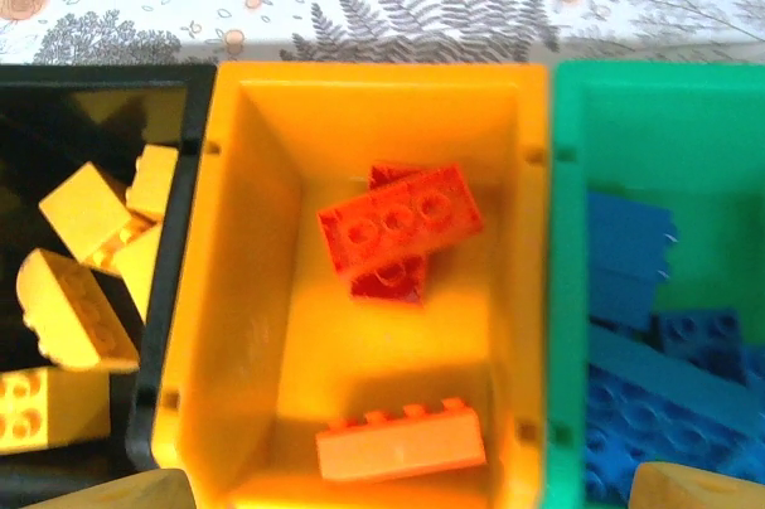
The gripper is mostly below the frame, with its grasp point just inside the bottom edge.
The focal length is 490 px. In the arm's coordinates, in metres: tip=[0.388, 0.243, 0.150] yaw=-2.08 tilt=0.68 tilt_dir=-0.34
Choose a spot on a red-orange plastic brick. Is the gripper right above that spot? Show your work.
Red-orange plastic brick: pixel (421, 441)
Spot straight below the gripper: (443, 452)
Gap right in the image: about -0.008 m
Gap up in the image: about 0.005 m
Image right, in the arm's axes = (cos(yaw), sin(yaw)) = (cos(-2.08), sin(-2.08)) = (-0.487, -0.873)
Image up, in the arm's axes = (-sin(yaw), cos(yaw)) = (0.873, -0.487)
Move = gap right * image right + gap up * image up = -0.008 * (-0.487, -0.873) + 0.005 * (0.873, -0.487) = (0.008, 0.005) m
Target = tip + move = (0.388, 0.243) + (0.008, 0.005) = (0.396, 0.248) m
Length of the move = sqrt(0.008^2 + 0.005^2) = 0.009 m
Lined up (within 0.02 m)? 0.009 < 0.02, so yes
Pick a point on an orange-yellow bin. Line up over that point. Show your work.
Orange-yellow bin: pixel (275, 355)
Spot straight below the gripper: (443, 452)
Gap right in the image: about -0.076 m
Gap up in the image: about 0.042 m
Image right, in the arm's axes = (cos(yaw), sin(yaw)) = (cos(-2.08), sin(-2.08)) = (-0.487, -0.873)
Image up, in the arm's axes = (-sin(yaw), cos(yaw)) = (0.873, -0.487)
Move = gap right * image right + gap up * image up = -0.076 * (-0.487, -0.873) + 0.042 * (0.873, -0.487) = (0.074, 0.046) m
Target = tip + move = (0.388, 0.243) + (0.074, 0.046) = (0.462, 0.289) m
Length of the move = sqrt(0.074^2 + 0.046^2) = 0.087 m
Lined up to begin with (within 0.02 m)? 0.087 >= 0.02, so no
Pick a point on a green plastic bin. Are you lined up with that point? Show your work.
Green plastic bin: pixel (703, 141)
Spot straight below the gripper: (443, 452)
Gap right in the image: about 0.104 m
Gap up in the image: about 0.114 m
Image right, in the arm's axes = (cos(yaw), sin(yaw)) = (cos(-2.08), sin(-2.08)) = (-0.487, -0.873)
Image up, in the arm's axes = (-sin(yaw), cos(yaw)) = (0.873, -0.487)
Move = gap right * image right + gap up * image up = 0.104 * (-0.487, -0.873) + 0.114 * (0.873, -0.487) = (0.049, -0.146) m
Target = tip + move = (0.388, 0.243) + (0.049, -0.146) = (0.437, 0.097) m
Length of the move = sqrt(0.049^2 + (-0.146)^2) = 0.154 m
Lined up (within 0.02 m)? 0.154 >= 0.02, so no
